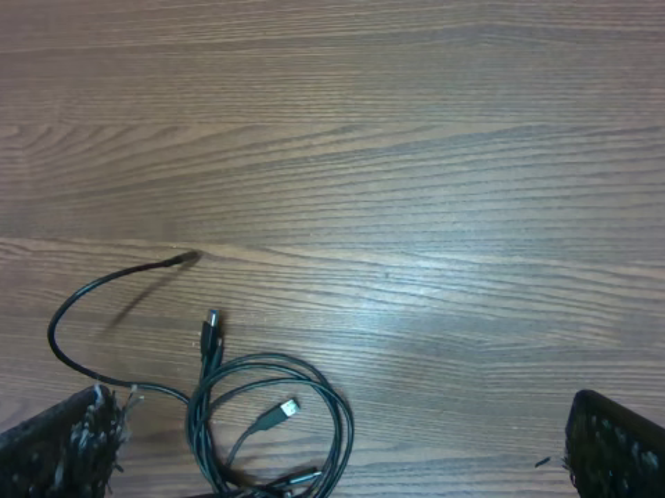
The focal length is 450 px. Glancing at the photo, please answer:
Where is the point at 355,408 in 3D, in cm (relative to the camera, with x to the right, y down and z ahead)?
(2.0, 13.8, 38.8)

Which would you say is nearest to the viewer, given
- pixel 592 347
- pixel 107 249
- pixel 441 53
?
pixel 592 347

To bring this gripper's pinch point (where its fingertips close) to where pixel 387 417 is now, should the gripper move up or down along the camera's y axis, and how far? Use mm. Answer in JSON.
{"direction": "down", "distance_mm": 109}

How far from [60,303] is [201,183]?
18.6 cm

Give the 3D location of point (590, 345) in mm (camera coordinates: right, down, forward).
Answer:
(213, 79, 360)

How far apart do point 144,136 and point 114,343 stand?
20.9 cm

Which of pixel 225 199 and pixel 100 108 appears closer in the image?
pixel 225 199

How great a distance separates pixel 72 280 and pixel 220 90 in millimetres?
241

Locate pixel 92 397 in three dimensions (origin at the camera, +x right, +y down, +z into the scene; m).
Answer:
(-0.045, 0.028, 0.086)

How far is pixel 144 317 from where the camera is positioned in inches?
17.20

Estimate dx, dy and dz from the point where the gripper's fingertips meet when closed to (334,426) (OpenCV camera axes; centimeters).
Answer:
(-0.2, 12.0, 29.4)

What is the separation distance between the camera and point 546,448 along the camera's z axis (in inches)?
14.00

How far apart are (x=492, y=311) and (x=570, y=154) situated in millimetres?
156

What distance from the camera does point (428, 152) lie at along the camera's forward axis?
409mm

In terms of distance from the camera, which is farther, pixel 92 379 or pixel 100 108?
pixel 100 108

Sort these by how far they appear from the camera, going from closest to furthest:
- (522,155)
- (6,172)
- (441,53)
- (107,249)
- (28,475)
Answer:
(28,475), (522,155), (441,53), (107,249), (6,172)

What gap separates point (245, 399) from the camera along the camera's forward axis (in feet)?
1.337

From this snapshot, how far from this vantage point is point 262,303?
0.417m

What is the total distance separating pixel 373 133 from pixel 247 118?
0.418ft

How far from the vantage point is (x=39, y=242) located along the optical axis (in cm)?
47.1

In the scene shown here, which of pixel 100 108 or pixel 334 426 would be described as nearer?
pixel 334 426

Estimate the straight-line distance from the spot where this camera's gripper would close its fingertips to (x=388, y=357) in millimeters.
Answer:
304

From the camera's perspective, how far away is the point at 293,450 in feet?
1.290

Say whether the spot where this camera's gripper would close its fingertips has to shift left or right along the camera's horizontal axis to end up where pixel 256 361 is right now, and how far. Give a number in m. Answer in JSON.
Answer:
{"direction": "left", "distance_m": 0.072}

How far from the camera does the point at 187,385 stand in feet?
1.377

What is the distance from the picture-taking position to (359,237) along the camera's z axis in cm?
40.9

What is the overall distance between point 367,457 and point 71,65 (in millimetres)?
505
